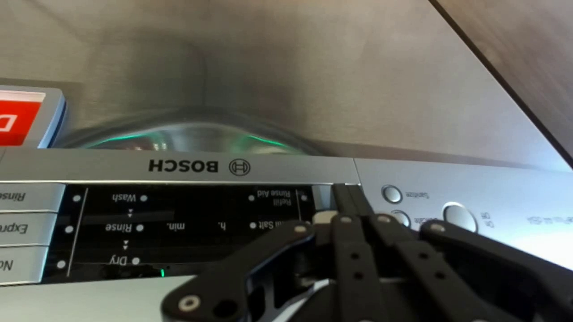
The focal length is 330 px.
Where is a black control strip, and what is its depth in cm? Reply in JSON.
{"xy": [192, 212], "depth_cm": 16.0}
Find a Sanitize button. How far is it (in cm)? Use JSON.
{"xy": [392, 194], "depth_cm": 19.4}
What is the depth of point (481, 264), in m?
0.106
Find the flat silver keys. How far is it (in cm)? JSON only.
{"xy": [33, 229], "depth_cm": 14.0}
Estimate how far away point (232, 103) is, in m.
0.231
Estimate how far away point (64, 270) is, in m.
0.135
